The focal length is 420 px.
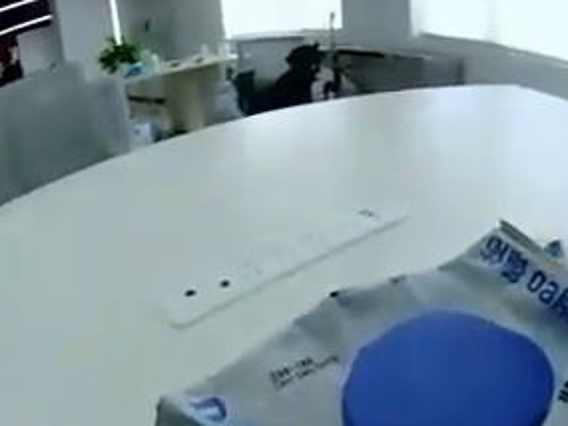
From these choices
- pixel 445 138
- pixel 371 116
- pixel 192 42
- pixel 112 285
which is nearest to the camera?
pixel 112 285

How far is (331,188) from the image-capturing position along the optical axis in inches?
22.46

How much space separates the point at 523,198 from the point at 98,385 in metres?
0.567

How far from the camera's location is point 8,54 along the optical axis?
438.8cm

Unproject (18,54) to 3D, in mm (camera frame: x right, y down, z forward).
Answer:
(-3332, -2324, 4477)

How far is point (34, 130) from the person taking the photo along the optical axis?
94.3cm

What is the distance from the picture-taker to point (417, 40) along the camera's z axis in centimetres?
256.8

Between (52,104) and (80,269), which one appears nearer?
(80,269)

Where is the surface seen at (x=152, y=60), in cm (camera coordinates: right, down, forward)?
(-101.4, -127.1, 312.9)

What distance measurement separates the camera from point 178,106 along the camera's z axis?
4000mm

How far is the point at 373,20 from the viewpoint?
9.066 ft

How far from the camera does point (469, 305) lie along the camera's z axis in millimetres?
188

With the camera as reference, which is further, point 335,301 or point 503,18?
point 503,18

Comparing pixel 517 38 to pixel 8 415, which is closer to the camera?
pixel 8 415

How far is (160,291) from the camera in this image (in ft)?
1.247

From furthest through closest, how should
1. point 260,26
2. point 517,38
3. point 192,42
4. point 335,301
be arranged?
point 192,42
point 260,26
point 517,38
point 335,301

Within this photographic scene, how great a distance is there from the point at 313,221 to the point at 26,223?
46.0cm

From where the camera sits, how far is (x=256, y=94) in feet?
8.374

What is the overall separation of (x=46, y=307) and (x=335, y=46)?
2.841m

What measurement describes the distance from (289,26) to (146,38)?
9.485 ft

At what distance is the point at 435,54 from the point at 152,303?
2530 mm

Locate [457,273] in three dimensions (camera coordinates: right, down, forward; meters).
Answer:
(0.090, 0.028, 0.206)

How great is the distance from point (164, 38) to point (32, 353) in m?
5.556
